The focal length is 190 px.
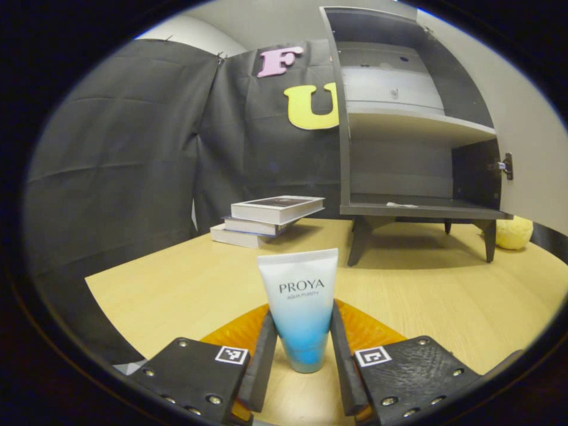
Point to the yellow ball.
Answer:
(509, 231)

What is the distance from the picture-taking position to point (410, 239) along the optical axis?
46.4 cm

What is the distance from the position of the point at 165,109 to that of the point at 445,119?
1.15 meters

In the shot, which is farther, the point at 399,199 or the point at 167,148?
the point at 167,148

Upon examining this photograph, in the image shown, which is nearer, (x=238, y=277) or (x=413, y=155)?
(x=238, y=277)

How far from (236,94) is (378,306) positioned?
3.959 ft

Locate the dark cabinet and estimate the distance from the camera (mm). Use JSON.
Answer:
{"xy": [411, 136], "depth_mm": 377}

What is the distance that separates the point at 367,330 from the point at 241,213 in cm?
45.0

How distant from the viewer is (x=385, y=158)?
0.51 meters

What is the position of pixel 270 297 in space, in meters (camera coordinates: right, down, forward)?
(-0.009, 0.059, 0.107)

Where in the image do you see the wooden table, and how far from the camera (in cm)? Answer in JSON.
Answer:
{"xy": [435, 296], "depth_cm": 19.9}

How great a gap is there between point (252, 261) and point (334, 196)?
20.41 inches

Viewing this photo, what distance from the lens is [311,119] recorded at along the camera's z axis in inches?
30.21

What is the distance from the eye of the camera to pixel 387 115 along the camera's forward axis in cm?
26.0

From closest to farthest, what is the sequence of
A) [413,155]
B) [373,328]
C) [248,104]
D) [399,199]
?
[373,328] → [399,199] → [413,155] → [248,104]

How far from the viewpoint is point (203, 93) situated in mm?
887

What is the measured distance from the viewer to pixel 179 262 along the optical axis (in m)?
0.40

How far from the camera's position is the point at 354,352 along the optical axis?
63 millimetres

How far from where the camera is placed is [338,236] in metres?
0.57

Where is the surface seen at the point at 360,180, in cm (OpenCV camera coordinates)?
(23.8, -11.9, 55.4)
